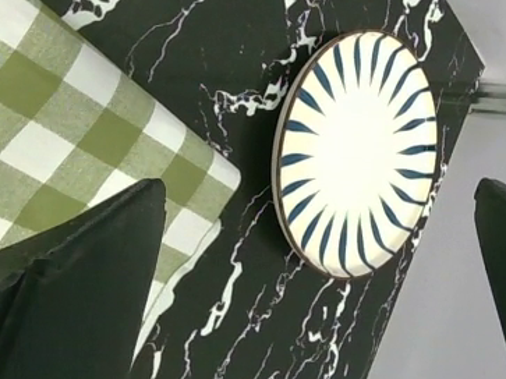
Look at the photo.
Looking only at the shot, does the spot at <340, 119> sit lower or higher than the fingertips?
Higher.
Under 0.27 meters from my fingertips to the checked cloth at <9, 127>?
Yep.
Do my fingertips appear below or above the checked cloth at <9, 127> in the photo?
Below.
